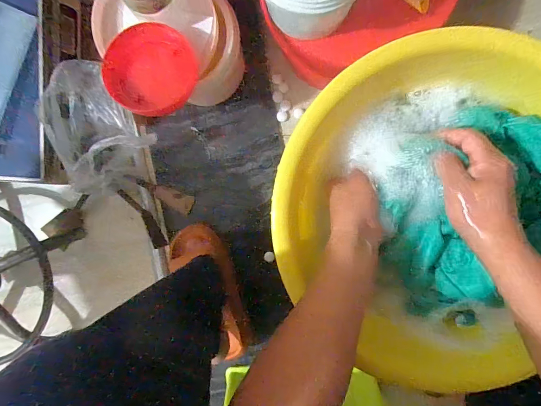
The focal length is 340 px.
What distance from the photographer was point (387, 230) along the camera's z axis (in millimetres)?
357

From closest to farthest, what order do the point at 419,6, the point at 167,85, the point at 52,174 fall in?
the point at 419,6 → the point at 167,85 → the point at 52,174

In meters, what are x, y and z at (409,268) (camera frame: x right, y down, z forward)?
(0.159, 0.075, 0.387)

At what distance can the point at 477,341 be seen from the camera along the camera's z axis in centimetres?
36.7

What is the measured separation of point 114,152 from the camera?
62.9 centimetres

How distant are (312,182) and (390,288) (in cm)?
15.3

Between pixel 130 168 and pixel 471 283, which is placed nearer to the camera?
pixel 471 283

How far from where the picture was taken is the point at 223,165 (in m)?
0.657

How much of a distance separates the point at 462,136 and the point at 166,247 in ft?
1.786

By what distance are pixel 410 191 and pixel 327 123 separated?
0.116 m

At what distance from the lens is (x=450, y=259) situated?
14.92 inches

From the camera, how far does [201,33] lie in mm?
478

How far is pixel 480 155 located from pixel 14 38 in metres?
0.803

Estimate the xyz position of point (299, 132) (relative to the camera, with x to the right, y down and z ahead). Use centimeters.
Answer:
(2.7, -6.6, 31.6)

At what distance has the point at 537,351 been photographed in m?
0.266

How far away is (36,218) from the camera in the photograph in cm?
67.0

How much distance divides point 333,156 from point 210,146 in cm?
33.7

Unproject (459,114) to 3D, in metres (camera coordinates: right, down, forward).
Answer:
(0.209, -0.098, 0.373)

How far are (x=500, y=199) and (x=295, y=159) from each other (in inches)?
7.18

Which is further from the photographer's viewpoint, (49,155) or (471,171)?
(49,155)

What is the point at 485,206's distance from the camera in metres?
0.293

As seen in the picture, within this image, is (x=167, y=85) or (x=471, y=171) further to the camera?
(x=167, y=85)

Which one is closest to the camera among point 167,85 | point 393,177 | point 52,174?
point 393,177
